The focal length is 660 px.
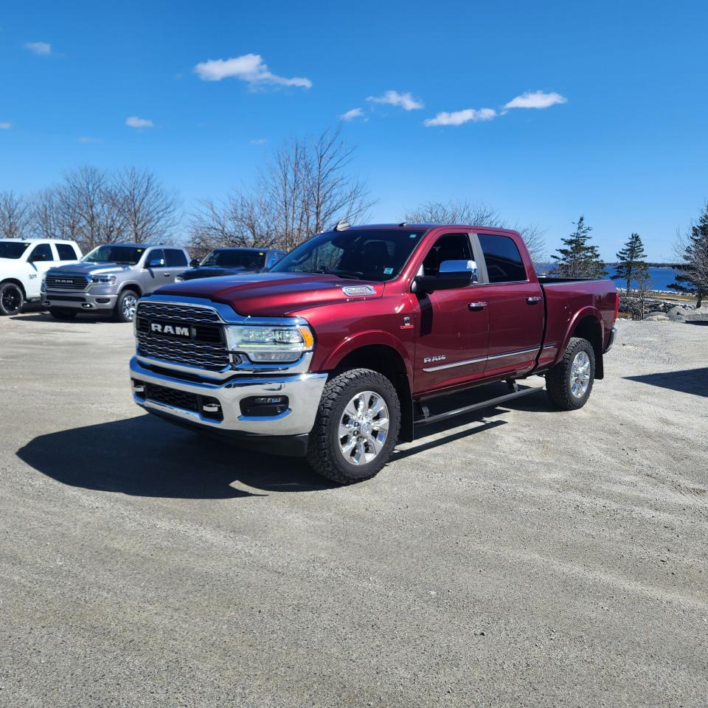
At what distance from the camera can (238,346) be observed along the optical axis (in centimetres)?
445

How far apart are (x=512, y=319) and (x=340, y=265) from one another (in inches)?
72.2

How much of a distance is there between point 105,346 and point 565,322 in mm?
8304

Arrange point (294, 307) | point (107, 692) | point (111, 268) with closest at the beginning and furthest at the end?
point (107, 692)
point (294, 307)
point (111, 268)

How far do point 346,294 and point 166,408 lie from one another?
5.20 feet

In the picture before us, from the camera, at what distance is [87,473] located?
16.4 feet

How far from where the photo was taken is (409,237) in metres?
5.79

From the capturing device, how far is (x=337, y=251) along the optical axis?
236 inches

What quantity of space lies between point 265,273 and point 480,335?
6.64 feet

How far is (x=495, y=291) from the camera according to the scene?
623cm

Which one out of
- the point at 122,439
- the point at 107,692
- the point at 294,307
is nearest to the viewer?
the point at 107,692

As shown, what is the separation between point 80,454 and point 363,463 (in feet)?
7.94

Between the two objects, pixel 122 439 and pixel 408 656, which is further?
pixel 122 439

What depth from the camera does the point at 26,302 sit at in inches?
680

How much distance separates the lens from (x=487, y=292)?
6.11m

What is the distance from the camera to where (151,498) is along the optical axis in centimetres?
455

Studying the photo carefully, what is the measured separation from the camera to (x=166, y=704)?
2482 millimetres

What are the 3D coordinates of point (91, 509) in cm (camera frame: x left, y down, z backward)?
(172, 102, -429)

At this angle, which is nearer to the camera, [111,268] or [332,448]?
[332,448]

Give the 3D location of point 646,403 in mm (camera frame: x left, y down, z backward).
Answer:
(-3760, 631, -8438)

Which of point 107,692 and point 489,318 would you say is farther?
point 489,318

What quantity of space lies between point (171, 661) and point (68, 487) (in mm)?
2356

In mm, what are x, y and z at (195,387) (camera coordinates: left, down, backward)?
(1109, 235, -4602)
